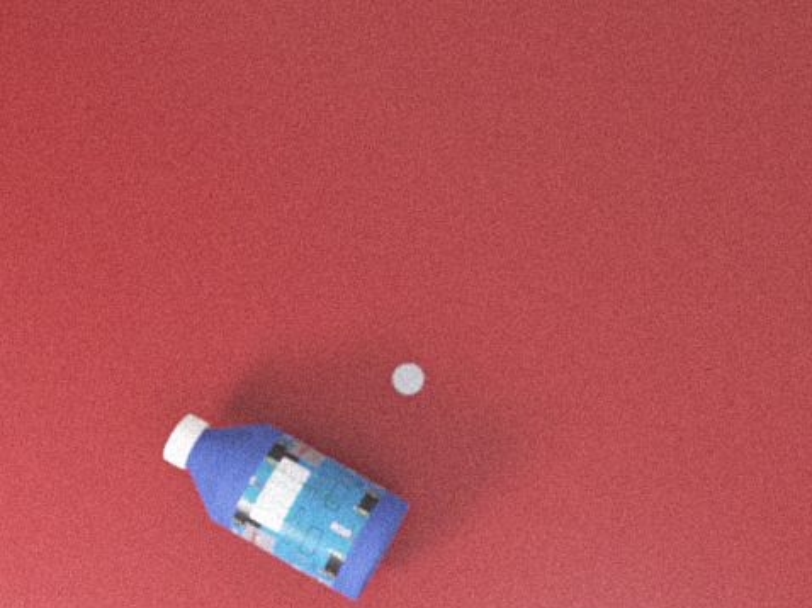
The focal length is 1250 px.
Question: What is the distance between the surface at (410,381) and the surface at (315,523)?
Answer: About 0.118 m

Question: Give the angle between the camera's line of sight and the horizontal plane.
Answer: About 80°

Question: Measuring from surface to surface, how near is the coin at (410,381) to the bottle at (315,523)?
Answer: About 0.061 m

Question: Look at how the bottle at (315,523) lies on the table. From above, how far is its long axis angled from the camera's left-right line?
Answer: About 29°

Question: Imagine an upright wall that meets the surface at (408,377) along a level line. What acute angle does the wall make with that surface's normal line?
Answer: About 0°

